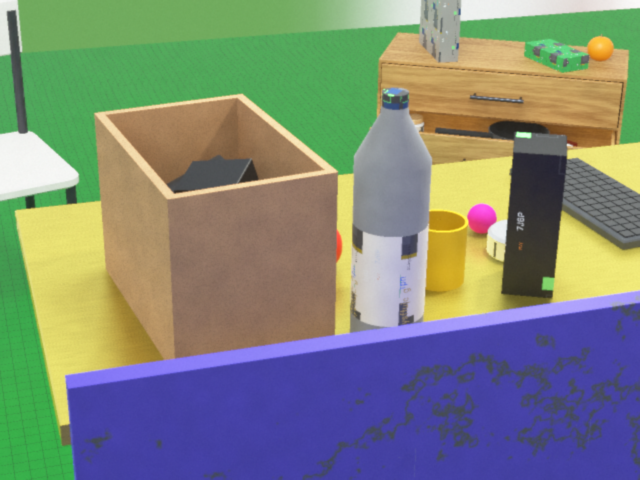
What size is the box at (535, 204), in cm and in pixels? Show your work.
Real size ≈ 20.8 cm
Edges: (528, 295), (541, 134)
Apparent size = √((541 - 528)² + (295 - 134)²) = 162 px
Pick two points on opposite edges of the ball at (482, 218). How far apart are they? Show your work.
Real size ≈ 3.7 cm
Edges: (471, 208), (490, 226)
Apparent size = √((490 - 471)² + (226 - 208)²) = 26 px
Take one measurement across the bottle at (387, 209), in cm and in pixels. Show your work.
Real size ≈ 8.5 cm
Edges: (353, 209), (428, 211)
Apparent size = √((428 - 353)² + (211 - 209)²) = 75 px
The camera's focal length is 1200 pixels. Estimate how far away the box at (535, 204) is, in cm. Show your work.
Distance from the camera = focal length × real size / apparent size = 1200 × 20.8 / 162 = 154.1 cm
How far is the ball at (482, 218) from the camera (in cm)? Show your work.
Distance from the camera = focal length × real size / apparent size = 1200 × 3.7 / 26 = 170.8 cm
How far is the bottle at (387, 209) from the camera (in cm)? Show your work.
Distance from the camera = focal length × real size / apparent size = 1200 × 8.5 / 75 = 136.0 cm
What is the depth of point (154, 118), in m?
1.544
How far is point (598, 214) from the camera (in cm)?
175.2
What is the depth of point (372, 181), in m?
1.325
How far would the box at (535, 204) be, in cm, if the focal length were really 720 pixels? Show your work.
Distance from the camera = focal length × real size / apparent size = 720 × 20.8 / 162 = 92.4 cm
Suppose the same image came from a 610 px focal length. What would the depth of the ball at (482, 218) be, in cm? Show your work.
Distance from the camera = focal length × real size / apparent size = 610 × 3.7 / 26 = 86.8 cm
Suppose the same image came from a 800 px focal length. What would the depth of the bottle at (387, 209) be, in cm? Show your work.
Distance from the camera = focal length × real size / apparent size = 800 × 8.5 / 75 = 90.7 cm
